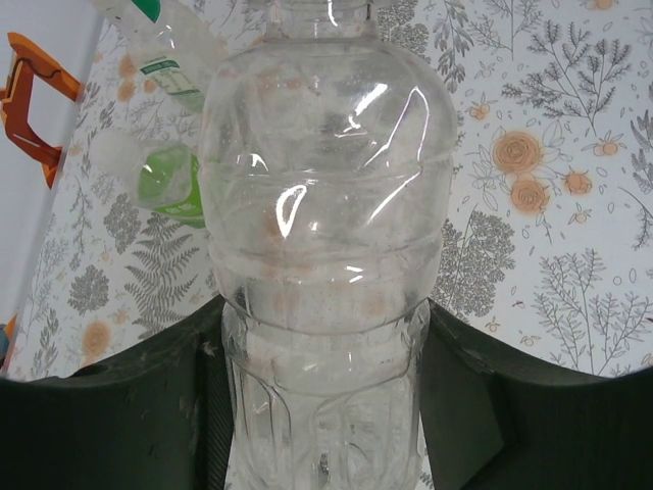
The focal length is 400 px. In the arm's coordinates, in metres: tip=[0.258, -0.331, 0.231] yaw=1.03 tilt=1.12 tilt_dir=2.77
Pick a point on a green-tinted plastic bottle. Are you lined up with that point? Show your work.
Green-tinted plastic bottle: at (168, 184)
Going straight down, the gripper lands at: (411, 320)
Error right in the picture ≈ -0.177 m
Error up in the picture ≈ 0.107 m
Picture right, in the arm's axes = (cos(yaw), sin(yaw)) = (cos(1.03), sin(1.03)) = (0.515, 0.857)
Picture up, in the arm's axes = (-sin(yaw), cos(yaw)) = (-0.857, 0.515)
Move = error right * picture right + error up * picture up = -0.177 * (0.515, 0.857) + 0.107 * (-0.857, 0.515) = (-0.183, -0.097) m
Goal = tip + move = (0.258, -0.331) + (-0.183, -0.097) = (0.075, -0.428) m
Length of the move = sqrt((-0.183)^2 + (-0.097)^2) = 0.207 m
Lined up (within 0.02 m)? 0.207 >= 0.02, so no
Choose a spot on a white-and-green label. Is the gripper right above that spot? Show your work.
White-and-green label: at (176, 81)
Going straight down, the gripper lands at: (411, 320)
Error right in the picture ≈ -0.193 m
Error up in the picture ≈ 0.218 m
Picture right, in the arm's axes = (cos(yaw), sin(yaw)) = (cos(1.03), sin(1.03)) = (0.515, 0.857)
Picture up, in the arm's axes = (-sin(yaw), cos(yaw)) = (-0.857, 0.515)
Move = error right * picture right + error up * picture up = -0.193 * (0.515, 0.857) + 0.218 * (-0.857, 0.515) = (-0.286, -0.053) m
Goal = tip + move = (0.258, -0.331) + (-0.286, -0.053) = (-0.028, -0.384) m
Length of the move = sqrt((-0.286)^2 + (-0.053)^2) = 0.291 m
Lined up (within 0.02 m)? 0.291 >= 0.02, so no
